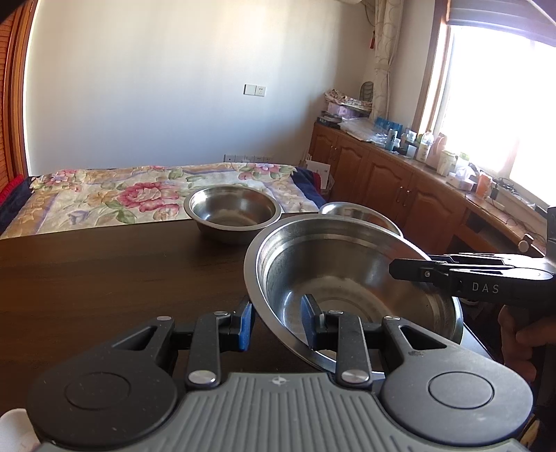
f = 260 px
In this picture, how far from the camera is the spot at <251, 113>, in centimeters?
approx. 183.5 cm
I'd like the distance from the camera to the big bowl at <348, 264>. I need it in centimeters.
approx. 23.1 cm
What is the distance between the flowered bed at <104, 195> and the big bowl at <348, 264>, measured point to point, in centimeters?
approx. 103.9 cm
How far does the spot at <316, 237> lie from the point of view of this shot, in centimeters?
approx. 22.7 cm
In this picture, how far from the camera is the flowered bed at <104, 195>, in centimeters?
approx. 87.6 cm
Along the viewing direction, how far away is the spot at <352, 82>, in centimeters?
approx. 193.5 cm
The spot at <66, 276> — depth, in centimeters?
approx. 22.0 cm
Give me the range from the camera to the spot at <274, 211>. I need it in centimeters.
approx. 34.2 cm
